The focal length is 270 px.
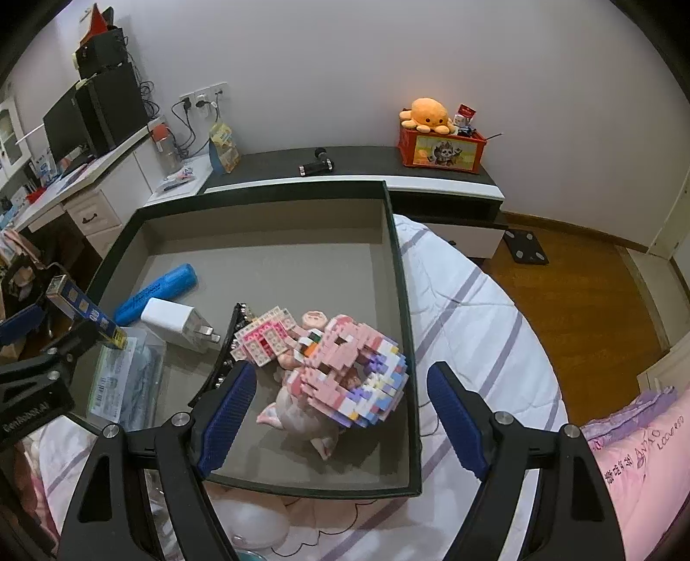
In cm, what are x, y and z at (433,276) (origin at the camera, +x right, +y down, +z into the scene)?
(7.8, -0.4, 22.6)

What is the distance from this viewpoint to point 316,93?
0.906 meters

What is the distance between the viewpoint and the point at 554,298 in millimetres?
1028

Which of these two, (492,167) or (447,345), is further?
(492,167)

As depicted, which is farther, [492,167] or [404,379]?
[492,167]

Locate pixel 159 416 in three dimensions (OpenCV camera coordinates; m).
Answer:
(-0.142, 0.102, 0.148)

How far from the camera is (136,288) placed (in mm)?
227

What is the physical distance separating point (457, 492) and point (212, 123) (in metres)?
1.368

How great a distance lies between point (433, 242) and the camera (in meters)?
0.253

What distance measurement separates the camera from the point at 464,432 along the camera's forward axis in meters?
0.070

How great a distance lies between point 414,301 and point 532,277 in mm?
1262

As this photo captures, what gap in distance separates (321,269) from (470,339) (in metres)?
0.138

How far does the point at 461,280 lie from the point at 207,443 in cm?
22.2

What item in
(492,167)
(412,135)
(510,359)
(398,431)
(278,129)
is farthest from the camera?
(492,167)

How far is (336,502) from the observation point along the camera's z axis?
12.2cm

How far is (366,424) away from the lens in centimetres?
11.1

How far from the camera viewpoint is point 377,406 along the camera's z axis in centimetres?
11.3
